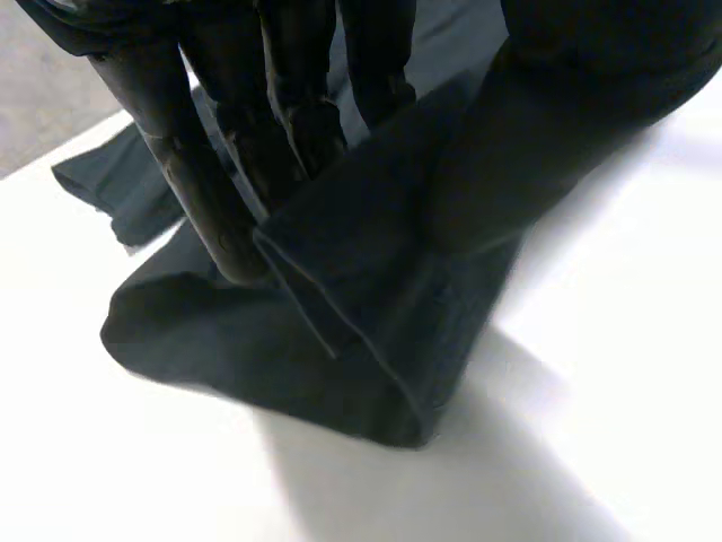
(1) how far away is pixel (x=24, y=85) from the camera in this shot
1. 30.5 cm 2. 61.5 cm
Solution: 2
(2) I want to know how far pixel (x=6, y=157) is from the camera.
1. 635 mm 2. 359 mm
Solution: 1
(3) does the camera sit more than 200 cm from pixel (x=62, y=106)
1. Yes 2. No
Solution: 2
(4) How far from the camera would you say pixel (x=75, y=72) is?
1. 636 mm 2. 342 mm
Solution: 1
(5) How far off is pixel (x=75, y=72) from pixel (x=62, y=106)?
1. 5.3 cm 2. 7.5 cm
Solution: 1
